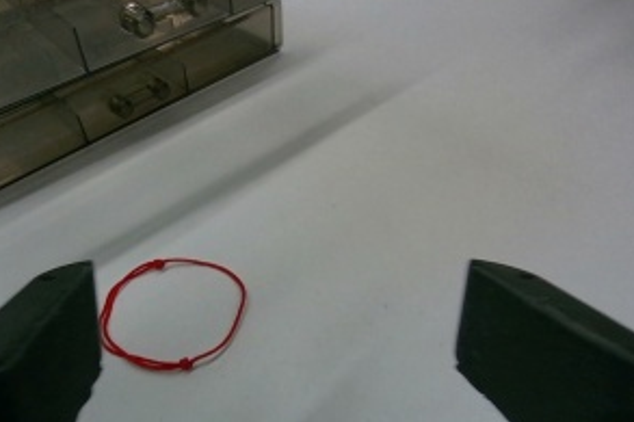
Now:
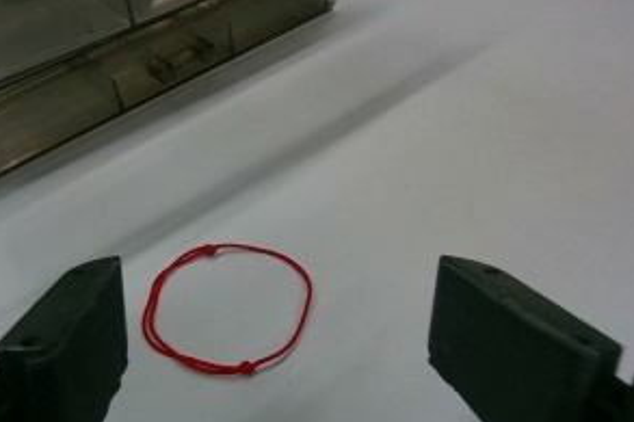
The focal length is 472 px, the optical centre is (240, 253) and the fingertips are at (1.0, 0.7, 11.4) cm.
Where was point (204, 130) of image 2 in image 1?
[159, 160]
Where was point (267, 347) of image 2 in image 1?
[204, 345]
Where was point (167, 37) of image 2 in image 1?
[128, 78]
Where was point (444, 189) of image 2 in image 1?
[368, 209]
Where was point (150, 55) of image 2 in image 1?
[111, 93]
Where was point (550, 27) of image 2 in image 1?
[466, 66]
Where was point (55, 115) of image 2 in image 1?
[26, 147]
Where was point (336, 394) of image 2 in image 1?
[263, 385]
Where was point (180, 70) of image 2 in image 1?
[139, 106]
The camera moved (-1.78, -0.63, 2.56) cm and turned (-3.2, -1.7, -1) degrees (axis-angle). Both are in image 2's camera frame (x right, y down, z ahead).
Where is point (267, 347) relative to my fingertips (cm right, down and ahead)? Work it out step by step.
Match in image 1: (204, 345)
Lens distortion: small
Without the rotation = (204, 345) rotated by (3.2, 1.7, 1) degrees = (217, 317)
Shift in x = 217 - 267 = -50 px
Pixels from centre = 217 - 240 = -23 px
Depth = (focal length * move right - pixels from centre * move ahead) / shift = (472 * (-1.78) - (-23) * 2.56) / (-50) = (-840.16 - (-58.88)) / (-50) = -781.28 / (-50) = 15.6 cm
Right of the camera = (x - centre x) * depth / focal length = (267 - 240) * 15.6 / 472 = 0.9 cm
Down from the camera = (y - centre y) * depth / focal length = (347 - 253) * 15.6 / 472 = 3.1 cm
From the fingertips = (right, down, depth) - fingertips = (0.9, 3.1, 15.6) - (1.0, 0.7, 11.4) = (-0.1, 2.4, 4.2) cm
Between the fingers? no
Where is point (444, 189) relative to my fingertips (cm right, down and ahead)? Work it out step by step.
Match in image 1: (368, 209)
Lens distortion: small
Without the rotation = (368, 209) rotated by (3.2, 1.7, 1) degrees = (385, 184)
Shift in x = 385 - 444 = -59 px
Pixels from centre = 385 - 240 = 145 px
Depth = (focal length * move right - pixels from centre * move ahead) / shift = (472 * (-1.78) - 145 * 2.56) / (-59) = (-840.16 - 371.2) / (-59) = -1211.36 / (-59) = 20.5 cm
Right of the camera = (x - centre x) * depth / focal length = (444 - 240) * 20.5 / 472 = 8.9 cm
Down from the camera = (y - centre y) * depth / focal length = (189 - 253) * 20.5 / 472 = -2.8 cm
From the fingertips = (right, down, depth) - fingertips = (8.9, -2.8, 20.5) - (1.0, 0.7, 11.4) = (7.9, -3.5, 9.1) cm
Between the fingers? no
